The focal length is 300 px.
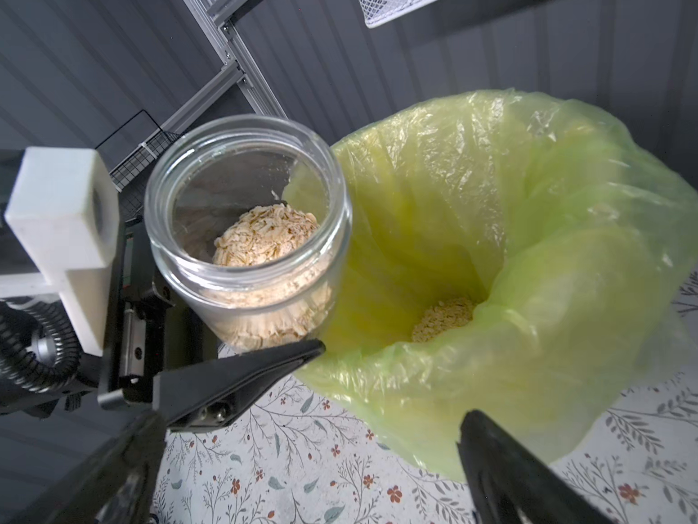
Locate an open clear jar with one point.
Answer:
(247, 215)

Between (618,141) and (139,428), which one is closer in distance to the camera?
(139,428)

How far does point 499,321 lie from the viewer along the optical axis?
15.2 centimetres

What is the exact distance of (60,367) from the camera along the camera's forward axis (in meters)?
0.129

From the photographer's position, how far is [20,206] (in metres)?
0.071

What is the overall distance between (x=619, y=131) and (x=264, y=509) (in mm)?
537

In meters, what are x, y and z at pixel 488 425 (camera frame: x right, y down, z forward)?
(0.039, 0.043, 0.092)

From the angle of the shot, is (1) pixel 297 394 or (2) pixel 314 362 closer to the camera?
(2) pixel 314 362

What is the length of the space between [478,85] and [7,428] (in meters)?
0.934

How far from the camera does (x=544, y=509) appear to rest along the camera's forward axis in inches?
2.79

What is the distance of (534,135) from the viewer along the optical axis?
244mm

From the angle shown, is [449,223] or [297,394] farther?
[297,394]

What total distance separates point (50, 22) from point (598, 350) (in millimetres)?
755

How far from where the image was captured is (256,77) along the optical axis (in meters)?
0.652

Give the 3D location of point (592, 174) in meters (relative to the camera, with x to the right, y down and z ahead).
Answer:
(0.132, -0.045, 0.183)

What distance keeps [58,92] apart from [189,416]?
1.996ft

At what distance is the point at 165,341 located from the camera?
0.494 ft

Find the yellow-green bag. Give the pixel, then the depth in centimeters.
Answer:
[503, 224], 31.7 centimeters

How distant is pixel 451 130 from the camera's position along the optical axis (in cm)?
30.9
